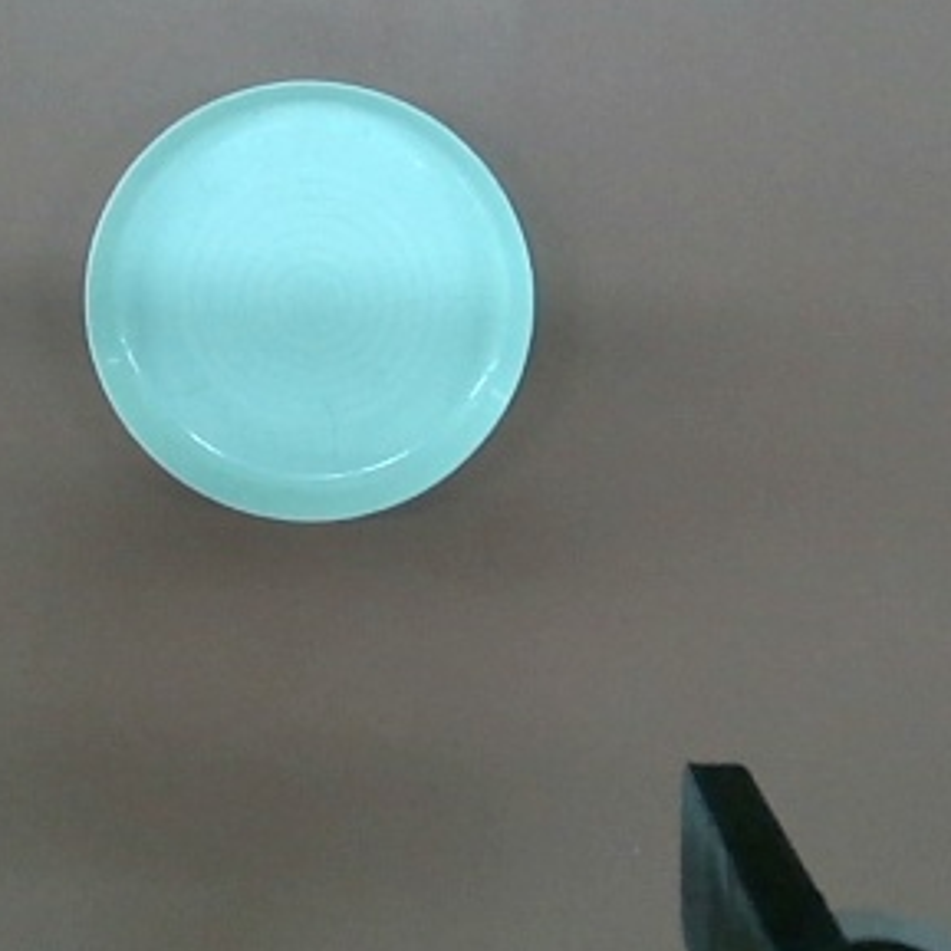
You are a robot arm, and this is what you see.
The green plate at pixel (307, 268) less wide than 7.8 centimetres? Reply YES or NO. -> NO.
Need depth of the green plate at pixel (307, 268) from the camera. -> Roughly 21.1 inches.
